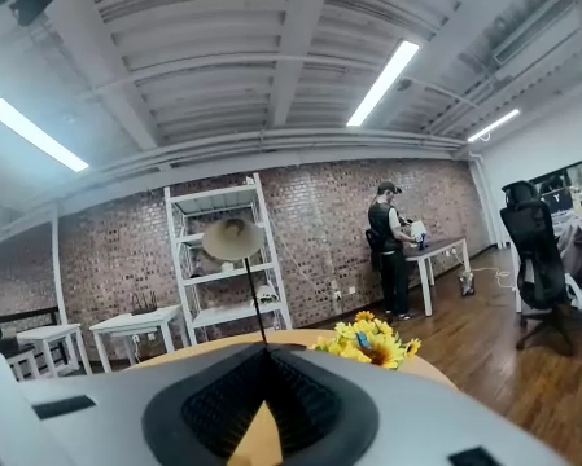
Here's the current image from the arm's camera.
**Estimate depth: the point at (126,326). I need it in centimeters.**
That's 127.9 centimeters.

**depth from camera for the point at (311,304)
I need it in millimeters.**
The point at (311,304) sits about 2498 millimeters away.

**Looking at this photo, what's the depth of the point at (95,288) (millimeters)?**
It's 1868 millimeters away.

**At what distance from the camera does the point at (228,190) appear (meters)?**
Looks like 1.923 meters.

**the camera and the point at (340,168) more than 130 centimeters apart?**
yes

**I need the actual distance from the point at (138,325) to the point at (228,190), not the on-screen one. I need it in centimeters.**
Best guess: 157.3 centimeters.

